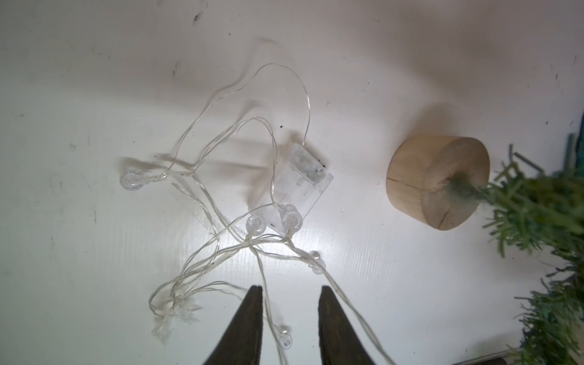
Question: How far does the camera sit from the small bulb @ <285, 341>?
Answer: approximately 26 cm

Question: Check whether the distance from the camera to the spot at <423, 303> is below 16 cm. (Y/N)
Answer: N

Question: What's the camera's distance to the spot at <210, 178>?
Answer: approximately 19 cm

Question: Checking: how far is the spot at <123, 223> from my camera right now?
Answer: approximately 18 cm

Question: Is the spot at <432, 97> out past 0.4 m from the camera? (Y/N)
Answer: N

